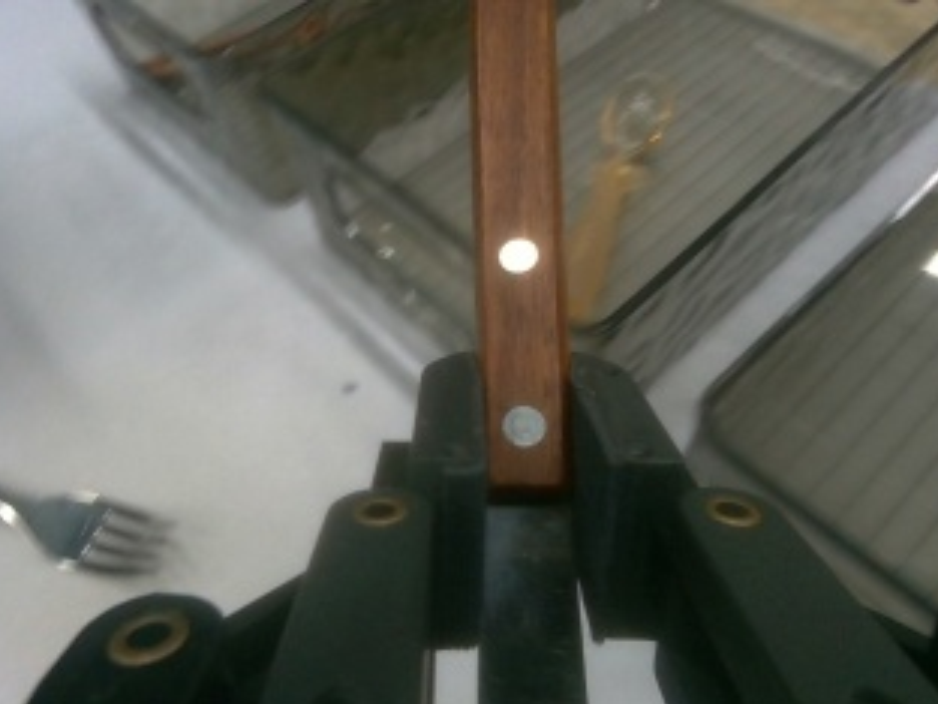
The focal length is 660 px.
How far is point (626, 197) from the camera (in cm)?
26.9
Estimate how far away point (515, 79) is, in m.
0.09
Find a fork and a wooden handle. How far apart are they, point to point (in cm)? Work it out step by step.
Fork: at (94, 534), depth ≈ 21.9 cm
Wooden handle: at (500, 100), depth ≈ 9.1 cm
Offset across the image ≈ 16.0 cm
Depth offset = 21.9 − 9.1 = 12.8 cm
Straight-line distance = √(offset across the image² + depth offset²) = √(16.0² + 12.8²) = 20.5 cm
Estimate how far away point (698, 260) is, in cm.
17.4
